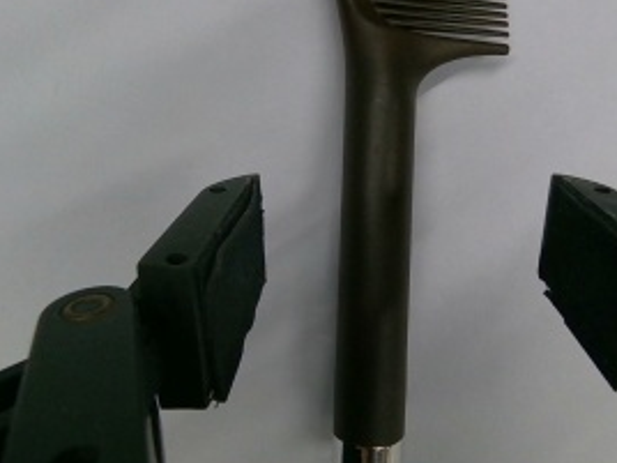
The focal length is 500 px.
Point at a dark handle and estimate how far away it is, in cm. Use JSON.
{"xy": [381, 95], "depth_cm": 12.8}
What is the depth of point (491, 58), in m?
0.145
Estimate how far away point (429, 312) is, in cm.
14.7
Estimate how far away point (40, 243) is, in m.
0.133
